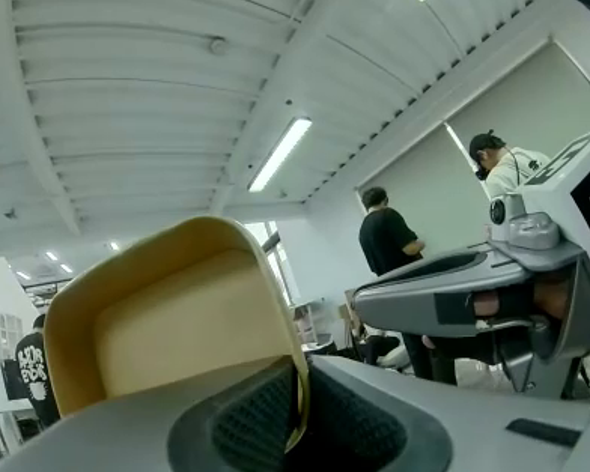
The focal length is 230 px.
Operator: So how far away from us is point (225, 83) in this picture (meters)?
Robot: Approximately 1.76 metres.
Operator: Measure how far point (395, 72) and point (137, 173) are from each other. Answer in meters.
Robot: Approximately 3.17 metres.
Operator: Is point (324, 163) in excess of 7 metres from the lens? Return a boolean.
Robot: False
